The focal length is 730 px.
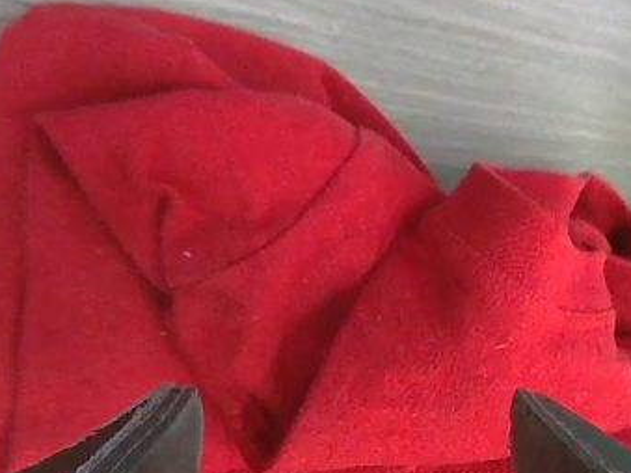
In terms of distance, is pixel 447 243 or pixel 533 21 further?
pixel 533 21

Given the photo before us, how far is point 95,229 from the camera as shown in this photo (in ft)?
0.599

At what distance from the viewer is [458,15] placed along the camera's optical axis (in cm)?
28.0

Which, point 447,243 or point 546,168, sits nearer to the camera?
point 447,243

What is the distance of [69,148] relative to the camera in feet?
0.592

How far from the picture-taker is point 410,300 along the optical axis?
19.5 cm

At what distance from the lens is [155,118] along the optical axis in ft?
0.584

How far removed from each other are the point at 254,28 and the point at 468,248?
0.099m

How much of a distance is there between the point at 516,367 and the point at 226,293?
8.3 cm

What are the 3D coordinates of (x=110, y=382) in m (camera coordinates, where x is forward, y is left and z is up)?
(0.178, 0.049, -0.036)

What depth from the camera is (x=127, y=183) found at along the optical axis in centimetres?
17.7

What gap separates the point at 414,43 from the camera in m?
0.270

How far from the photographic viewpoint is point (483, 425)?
19.9cm

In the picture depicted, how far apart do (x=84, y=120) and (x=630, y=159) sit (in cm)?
26.4

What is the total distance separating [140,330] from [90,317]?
12 mm

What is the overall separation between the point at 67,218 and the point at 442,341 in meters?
0.100

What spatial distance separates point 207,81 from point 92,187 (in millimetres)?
40

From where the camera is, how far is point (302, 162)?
7.43 inches

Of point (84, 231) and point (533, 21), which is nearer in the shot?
point (84, 231)

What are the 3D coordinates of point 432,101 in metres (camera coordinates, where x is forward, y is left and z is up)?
(0.277, -0.044, 0.050)

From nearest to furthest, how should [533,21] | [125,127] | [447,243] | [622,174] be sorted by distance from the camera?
[125,127] < [447,243] < [533,21] < [622,174]

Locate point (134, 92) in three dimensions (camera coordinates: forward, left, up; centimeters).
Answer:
(19.0, 4.5, 3.5)

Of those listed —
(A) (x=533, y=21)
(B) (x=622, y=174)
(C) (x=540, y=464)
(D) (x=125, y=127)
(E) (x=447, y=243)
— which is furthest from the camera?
(B) (x=622, y=174)
